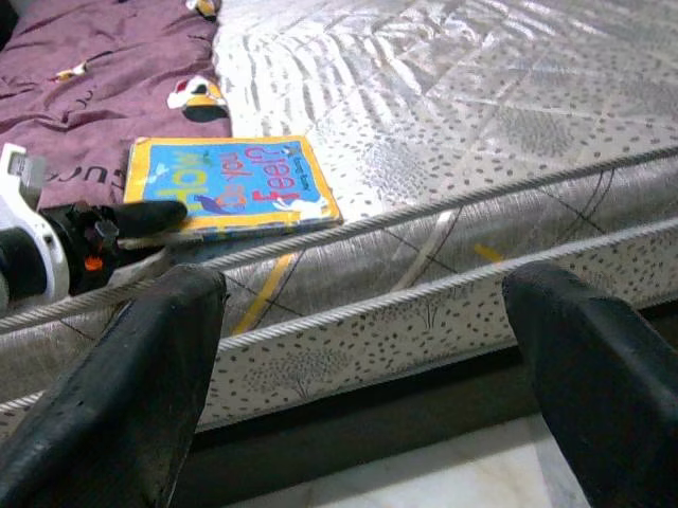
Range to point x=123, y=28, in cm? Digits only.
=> 88.2
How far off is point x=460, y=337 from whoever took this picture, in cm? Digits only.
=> 44.9
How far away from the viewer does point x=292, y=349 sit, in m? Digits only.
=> 0.406
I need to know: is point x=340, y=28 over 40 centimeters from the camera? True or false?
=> True
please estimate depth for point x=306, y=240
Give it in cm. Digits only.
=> 37.3
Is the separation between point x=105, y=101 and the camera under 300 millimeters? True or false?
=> False
